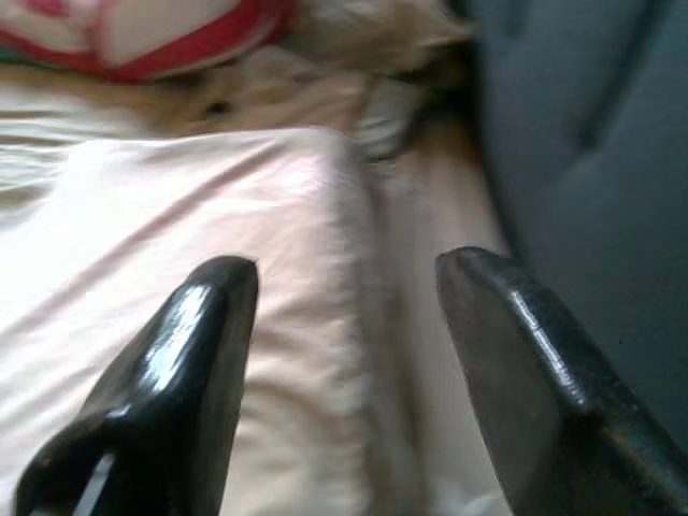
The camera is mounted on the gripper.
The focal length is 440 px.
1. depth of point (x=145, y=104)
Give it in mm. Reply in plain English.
The camera is 785 mm from point (x=145, y=104).
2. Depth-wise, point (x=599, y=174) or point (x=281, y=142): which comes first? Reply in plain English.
Point (x=599, y=174) sits closer.
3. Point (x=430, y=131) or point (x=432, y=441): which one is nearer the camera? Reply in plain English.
point (x=432, y=441)
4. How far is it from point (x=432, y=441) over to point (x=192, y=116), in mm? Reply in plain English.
641 mm or so.
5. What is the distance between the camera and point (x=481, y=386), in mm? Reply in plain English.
Estimated at 84 mm.
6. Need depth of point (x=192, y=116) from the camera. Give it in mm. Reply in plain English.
I'd estimate 743 mm.
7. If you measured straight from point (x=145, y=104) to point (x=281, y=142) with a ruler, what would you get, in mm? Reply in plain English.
Somewhere around 445 mm.
